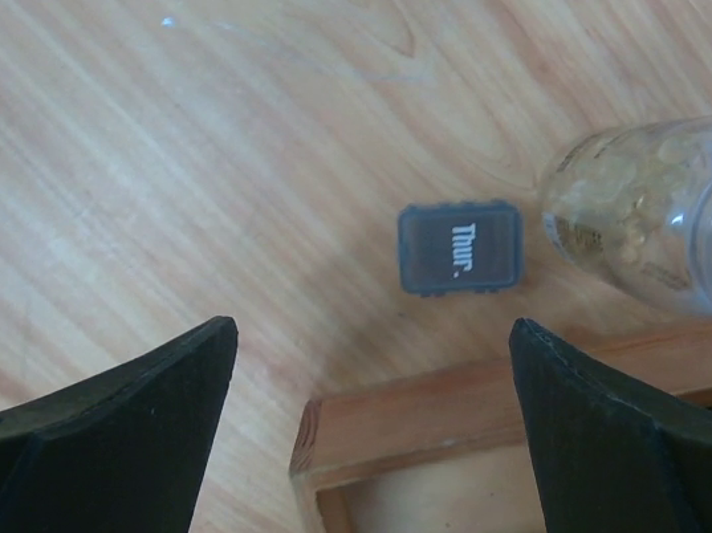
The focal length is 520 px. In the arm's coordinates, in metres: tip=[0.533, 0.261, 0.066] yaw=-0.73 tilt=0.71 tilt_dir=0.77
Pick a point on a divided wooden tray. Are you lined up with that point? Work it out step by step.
Divided wooden tray: pixel (460, 509)
Going straight down, the gripper lands at: (369, 299)
Error right in the picture: about 0.036 m
Error up in the picture: about -0.087 m
Picture right, in the arm's axes = (cos(yaw), sin(yaw)) = (cos(-0.73), sin(-0.73)) = (0.745, -0.667)
Picture up, in the arm's axes = (-sin(yaw), cos(yaw)) = (0.667, 0.745)
Move = error right * picture right + error up * picture up = 0.036 * (0.745, -0.667) + (-0.087) * (0.667, 0.745) = (-0.031, -0.089) m
Target = tip + move = (0.533, 0.261) + (-0.031, -0.089) = (0.502, 0.172) m
Length of the move = sqrt((-0.031)^2 + (-0.089)^2) = 0.094 m
Lined up (within 0.02 m)? 0.094 >= 0.02, so no
